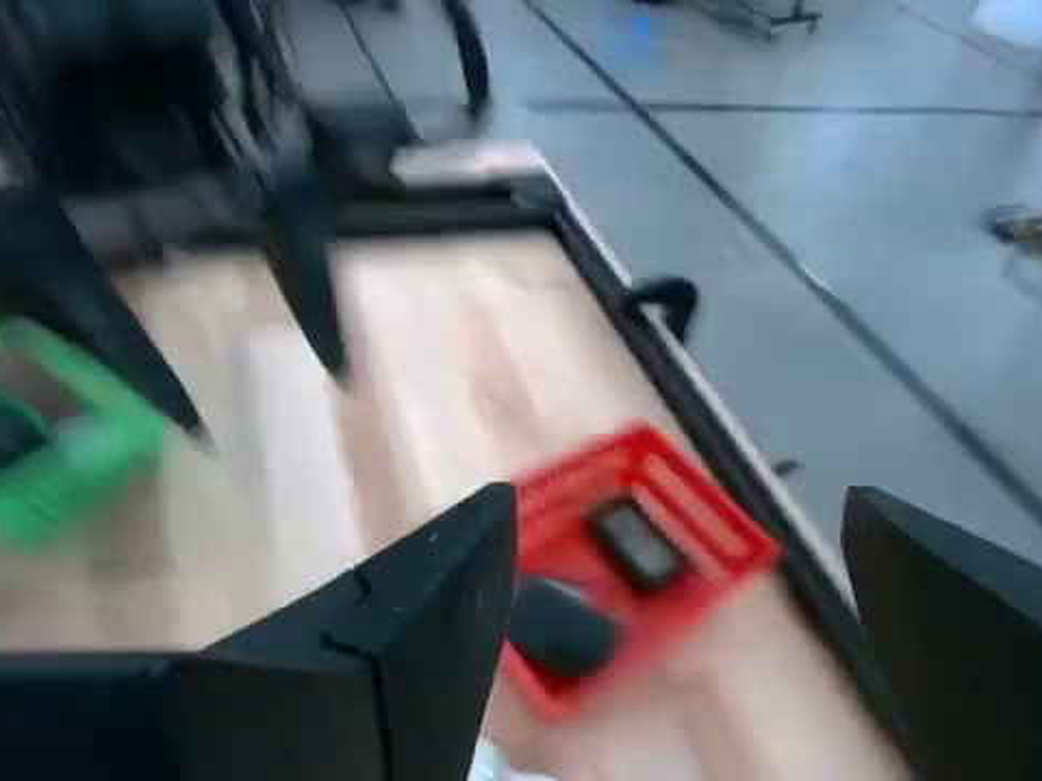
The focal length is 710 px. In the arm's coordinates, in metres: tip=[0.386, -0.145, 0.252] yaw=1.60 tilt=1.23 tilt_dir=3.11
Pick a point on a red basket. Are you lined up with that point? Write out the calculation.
Red basket: pixel (630, 465)
Spot straight below the gripper: below the picture
Error right in the picture ≈ 0.038 m
Error up in the picture ≈ 0.227 m
Picture right, in the arm's axes = (cos(yaw), sin(yaw)) = (cos(1.60), sin(1.60)) = (-0.029, 1.000)
Picture up, in the arm's axes = (-sin(yaw), cos(yaw)) = (-1.000, -0.029)
Move = error right × picture right + error up × picture up = 0.038 × (-0.029, 1.000) + 0.227 × (-1.000, -0.029) = (-0.228, 0.031) m
New position = tip + move = (0.386, -0.145) + (-0.228, 0.031) = (0.158, -0.114) m
Length of the move = √((-0.228)² + 0.031²) = 0.230 m
Lined up (within 0.02 m)? 0.230 ≥ 0.02, so no
